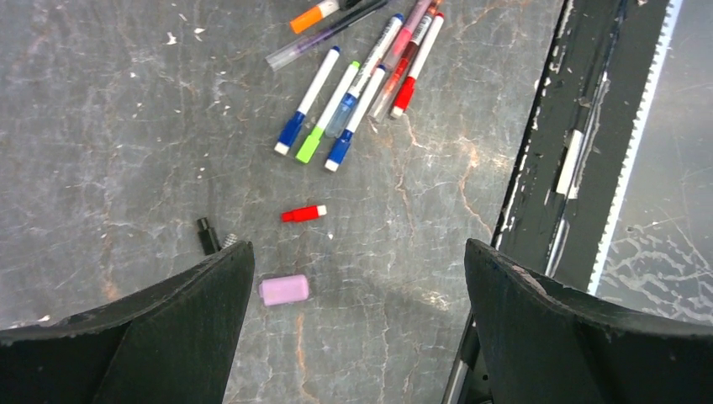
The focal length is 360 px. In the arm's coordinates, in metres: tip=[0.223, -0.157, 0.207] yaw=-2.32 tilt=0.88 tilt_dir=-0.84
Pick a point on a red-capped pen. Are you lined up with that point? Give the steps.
Red-capped pen: at (409, 84)
Where the gripper would land if it went straight down: (334, 221)
Error right in the picture ≈ 0.072 m
Error up in the picture ≈ 0.130 m
Picture right, in the arm's axes = (cos(yaw), sin(yaw)) = (cos(-2.32), sin(-2.32)) = (-0.681, -0.732)
Picture up, in the arm's axes = (-sin(yaw), cos(yaw)) = (0.732, -0.681)
Move = error right * picture right + error up * picture up = 0.072 * (-0.681, -0.732) + 0.130 * (0.732, -0.681) = (0.046, -0.141) m
Goal = tip + move = (0.223, -0.157) + (0.046, -0.141) = (0.269, -0.298) m
Distance to move = sqrt(0.046^2 + (-0.141)^2) = 0.148 m
Lined up (within 0.02 m)? 0.148 >= 0.02, so no
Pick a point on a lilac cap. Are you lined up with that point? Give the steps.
Lilac cap: at (281, 290)
Where the gripper would land if it went straight down: (334, 221)
Error right in the picture ≈ -0.048 m
Error up in the picture ≈ -0.060 m
Picture right, in the arm's axes = (cos(yaw), sin(yaw)) = (cos(-2.32), sin(-2.32)) = (-0.681, -0.732)
Picture up, in the arm's axes = (-sin(yaw), cos(yaw)) = (0.732, -0.681)
Move = error right * picture right + error up * picture up = -0.048 * (-0.681, -0.732) + (-0.060) * (0.732, -0.681) = (-0.011, 0.076) m
Goal = tip + move = (0.223, -0.157) + (-0.011, 0.076) = (0.212, -0.081) m
Distance to move = sqrt((-0.011)^2 + 0.076^2) = 0.077 m
Lined up (within 0.02 m)? 0.077 >= 0.02, so no
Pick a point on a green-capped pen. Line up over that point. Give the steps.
Green-capped pen: at (305, 153)
Where the gripper would land if it went straight down: (334, 221)
Error right in the picture ≈ -0.027 m
Error up in the picture ≈ 0.063 m
Picture right, in the arm's axes = (cos(yaw), sin(yaw)) = (cos(-2.32), sin(-2.32)) = (-0.681, -0.732)
Picture up, in the arm's axes = (-sin(yaw), cos(yaw)) = (0.732, -0.681)
Move = error right * picture right + error up * picture up = -0.027 * (-0.681, -0.732) + 0.063 * (0.732, -0.681) = (0.065, -0.023) m
Goal = tip + move = (0.223, -0.157) + (0.065, -0.023) = (0.288, -0.180) m
Distance to move = sqrt(0.065^2 + (-0.023)^2) = 0.069 m
Lined up before the move (within 0.02 m)? 0.069 >= 0.02, so no
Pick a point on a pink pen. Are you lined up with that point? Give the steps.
Pink pen: at (402, 39)
Where the gripper would land if it went straight down: (334, 221)
Error right in the picture ≈ 0.065 m
Error up in the picture ≈ 0.172 m
Picture right, in the arm's axes = (cos(yaw), sin(yaw)) = (cos(-2.32), sin(-2.32)) = (-0.681, -0.732)
Picture up, in the arm's axes = (-sin(yaw), cos(yaw)) = (0.732, -0.681)
Move = error right * picture right + error up * picture up = 0.065 * (-0.681, -0.732) + 0.172 * (0.732, -0.681) = (0.082, -0.165) m
Goal = tip + move = (0.223, -0.157) + (0.082, -0.165) = (0.305, -0.322) m
Distance to move = sqrt(0.082^2 + (-0.165)^2) = 0.184 m
Lined up (within 0.02 m)? 0.184 >= 0.02, so no
